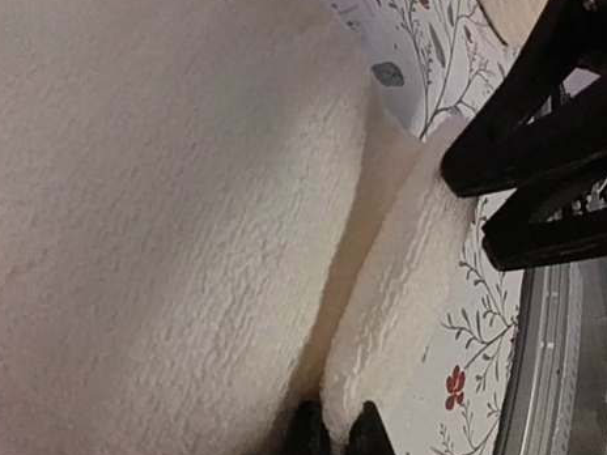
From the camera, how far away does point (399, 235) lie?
0.346ft

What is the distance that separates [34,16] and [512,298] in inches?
9.37

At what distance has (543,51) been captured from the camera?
9.7 cm

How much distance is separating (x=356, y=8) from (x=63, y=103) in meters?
0.116

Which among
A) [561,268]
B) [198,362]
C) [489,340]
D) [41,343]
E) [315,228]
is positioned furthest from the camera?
[561,268]

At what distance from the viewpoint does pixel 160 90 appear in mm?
83

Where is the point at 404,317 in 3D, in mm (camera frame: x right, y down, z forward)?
(24, 21, 102)

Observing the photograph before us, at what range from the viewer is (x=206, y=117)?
0.088 metres

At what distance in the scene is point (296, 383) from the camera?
0.320ft

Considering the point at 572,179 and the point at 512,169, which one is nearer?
the point at 512,169

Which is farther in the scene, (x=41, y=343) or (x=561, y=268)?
(x=561, y=268)

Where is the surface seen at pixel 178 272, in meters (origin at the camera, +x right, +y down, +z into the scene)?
(-0.023, 0.009, 0.082)

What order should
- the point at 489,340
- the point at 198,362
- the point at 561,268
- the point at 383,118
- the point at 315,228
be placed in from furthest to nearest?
1. the point at 561,268
2. the point at 489,340
3. the point at 383,118
4. the point at 315,228
5. the point at 198,362

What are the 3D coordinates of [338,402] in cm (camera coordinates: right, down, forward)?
(0.7, 3.6, 8.7)

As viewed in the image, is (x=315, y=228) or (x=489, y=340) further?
(x=489, y=340)

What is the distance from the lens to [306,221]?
103mm

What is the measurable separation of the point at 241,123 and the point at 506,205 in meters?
0.082

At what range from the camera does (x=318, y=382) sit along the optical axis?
0.332 feet

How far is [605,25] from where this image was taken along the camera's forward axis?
0.088m

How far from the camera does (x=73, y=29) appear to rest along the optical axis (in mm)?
70

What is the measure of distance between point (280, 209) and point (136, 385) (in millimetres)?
48

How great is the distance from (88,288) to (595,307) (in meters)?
0.545
